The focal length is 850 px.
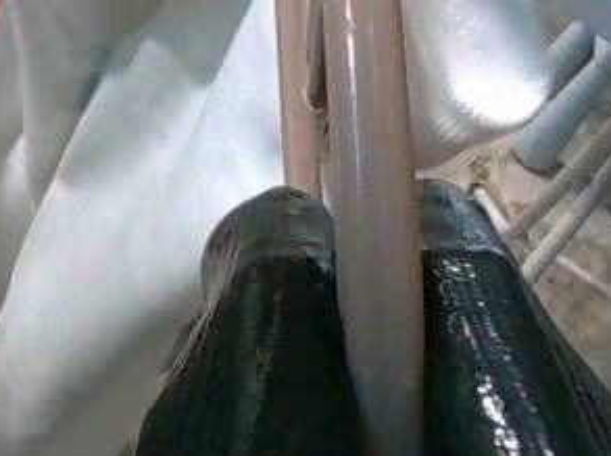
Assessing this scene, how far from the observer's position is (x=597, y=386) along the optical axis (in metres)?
0.066

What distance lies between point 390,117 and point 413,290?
0.014 m

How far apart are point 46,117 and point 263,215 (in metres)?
0.224

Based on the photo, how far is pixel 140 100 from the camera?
0.239m

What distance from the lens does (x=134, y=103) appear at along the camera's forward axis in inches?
9.46

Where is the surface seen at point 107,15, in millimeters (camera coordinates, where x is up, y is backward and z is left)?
(63, -248, 59)

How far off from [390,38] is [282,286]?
0.074 ft

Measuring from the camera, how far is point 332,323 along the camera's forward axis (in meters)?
0.066

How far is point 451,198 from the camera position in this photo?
83 mm

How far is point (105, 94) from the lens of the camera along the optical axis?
252 millimetres

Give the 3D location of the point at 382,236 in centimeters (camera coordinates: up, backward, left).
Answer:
(-0.1, -6.6, -0.6)

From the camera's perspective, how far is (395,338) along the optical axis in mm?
64

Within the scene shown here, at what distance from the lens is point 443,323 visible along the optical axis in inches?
2.61

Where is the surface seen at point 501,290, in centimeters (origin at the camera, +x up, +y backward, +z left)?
(-0.5, -6.9, -1.6)

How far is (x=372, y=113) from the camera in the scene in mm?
68
